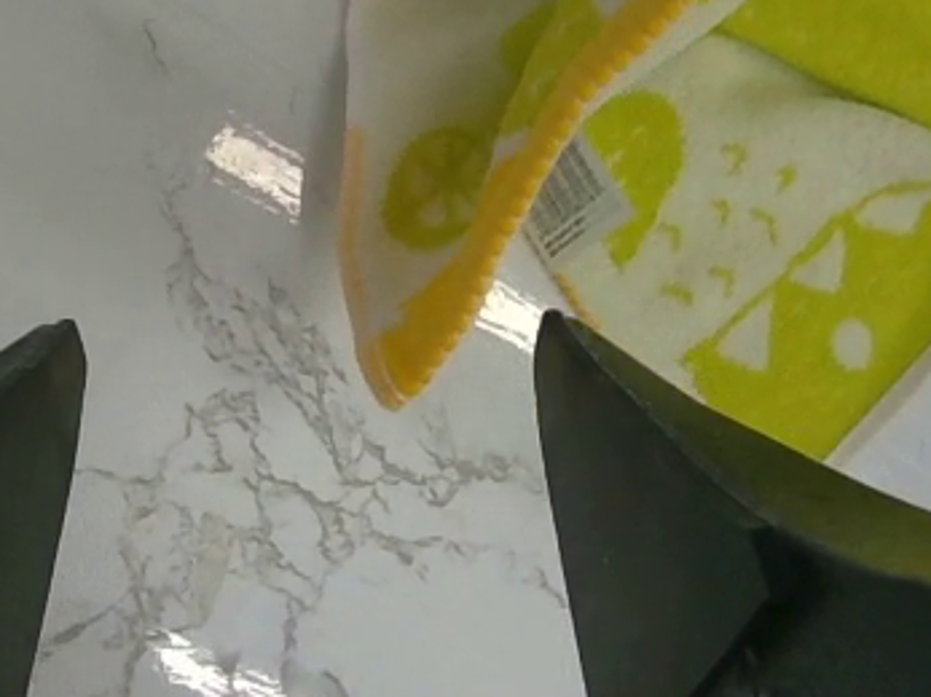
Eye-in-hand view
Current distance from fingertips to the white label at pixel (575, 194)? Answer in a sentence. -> From the end effector fingertips to the white label at pixel (575, 194) it is 148mm.
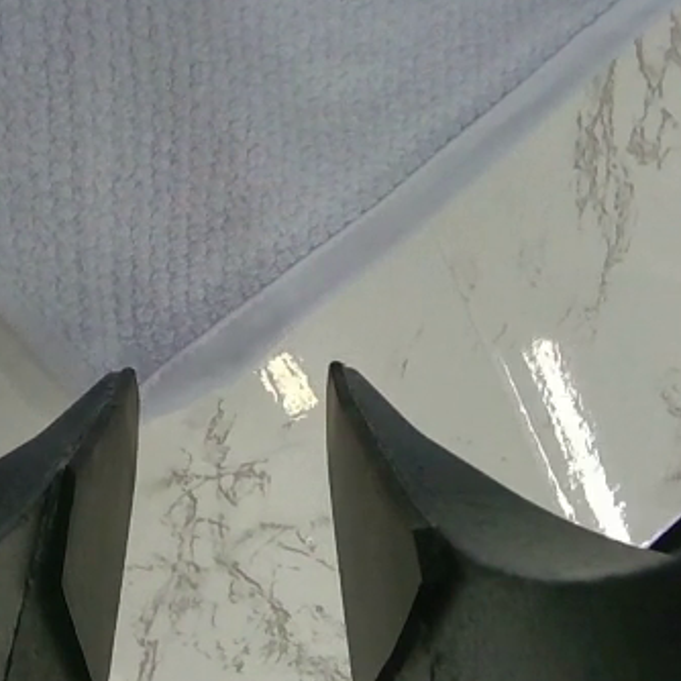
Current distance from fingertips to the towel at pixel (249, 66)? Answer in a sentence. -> From the end effector fingertips to the towel at pixel (249, 66) it is 87mm.
